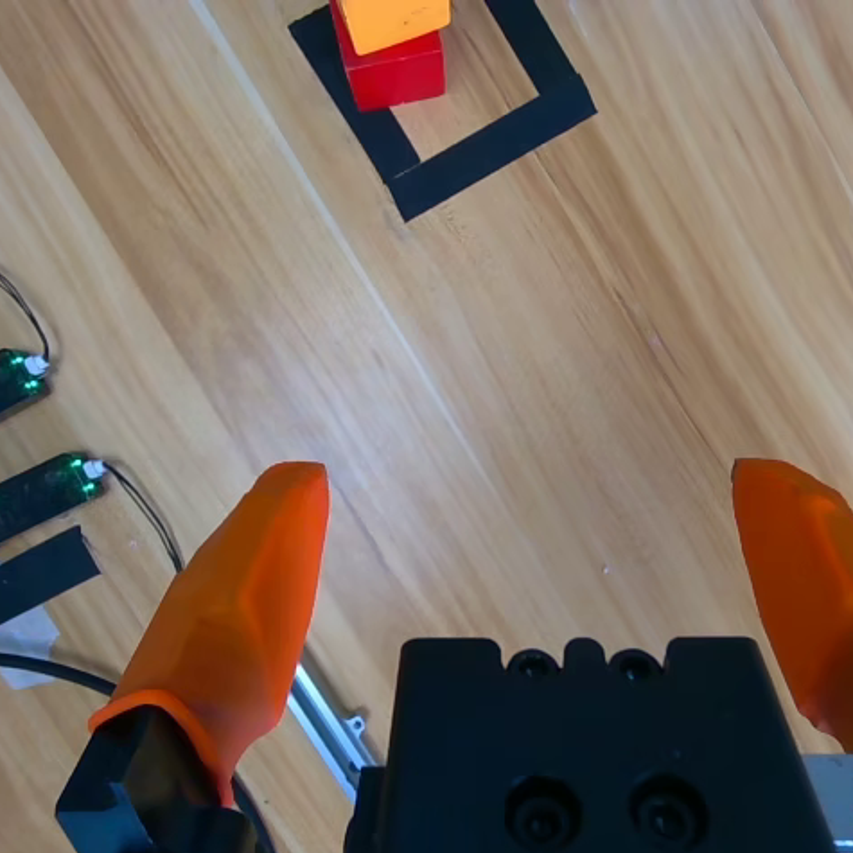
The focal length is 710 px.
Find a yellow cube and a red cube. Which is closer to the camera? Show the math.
Yellow cube: pixel (379, 26), depth: about 26.0 cm
Red cube: pixel (403, 72), depth: about 28.8 cm
Depths: 26.0 < 28.8
Answer: yellow cube
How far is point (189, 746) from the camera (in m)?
0.086
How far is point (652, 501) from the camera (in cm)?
33.5
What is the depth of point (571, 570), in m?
0.335
